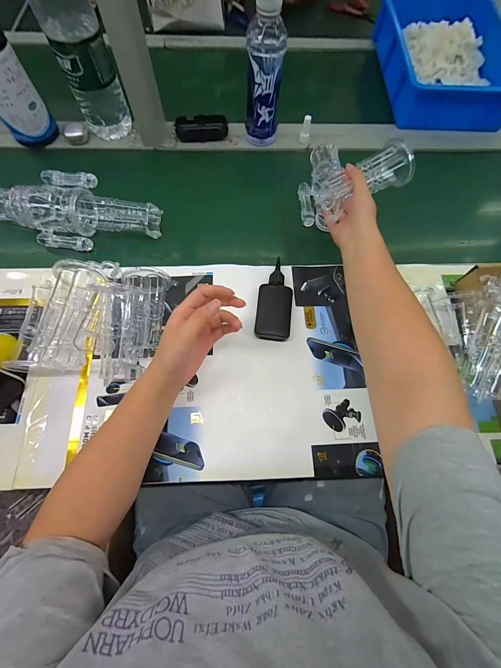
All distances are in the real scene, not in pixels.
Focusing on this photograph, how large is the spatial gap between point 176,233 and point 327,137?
1.401 feet

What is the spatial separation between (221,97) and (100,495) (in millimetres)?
873

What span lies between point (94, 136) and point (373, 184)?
588 mm

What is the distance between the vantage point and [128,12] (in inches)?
16.51

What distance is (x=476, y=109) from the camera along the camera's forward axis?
1.980 ft

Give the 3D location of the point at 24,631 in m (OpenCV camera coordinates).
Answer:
(-0.176, 0.231, 0.219)

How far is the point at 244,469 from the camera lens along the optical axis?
390 mm

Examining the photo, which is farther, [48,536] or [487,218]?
[487,218]

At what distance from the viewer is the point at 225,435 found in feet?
1.325

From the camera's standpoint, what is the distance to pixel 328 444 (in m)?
0.400

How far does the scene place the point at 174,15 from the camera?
0.711 metres

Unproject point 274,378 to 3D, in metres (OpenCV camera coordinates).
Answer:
(0.038, 0.069, 0.435)

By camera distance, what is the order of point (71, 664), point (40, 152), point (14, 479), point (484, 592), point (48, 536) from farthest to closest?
point (40, 152), point (14, 479), point (48, 536), point (71, 664), point (484, 592)

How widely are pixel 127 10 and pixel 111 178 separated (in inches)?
11.28

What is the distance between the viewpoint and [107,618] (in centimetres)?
23.3

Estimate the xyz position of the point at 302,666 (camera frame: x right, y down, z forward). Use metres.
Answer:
(0.035, 0.229, 0.194)

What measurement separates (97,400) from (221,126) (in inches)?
23.71

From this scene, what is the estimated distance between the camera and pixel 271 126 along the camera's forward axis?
22.74 inches

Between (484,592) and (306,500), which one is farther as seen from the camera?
(306,500)

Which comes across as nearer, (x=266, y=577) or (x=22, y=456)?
(x=266, y=577)

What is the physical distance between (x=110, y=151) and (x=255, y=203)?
342 mm

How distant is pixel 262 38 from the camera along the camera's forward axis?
458 mm

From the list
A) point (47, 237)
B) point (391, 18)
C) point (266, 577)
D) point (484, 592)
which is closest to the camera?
point (484, 592)
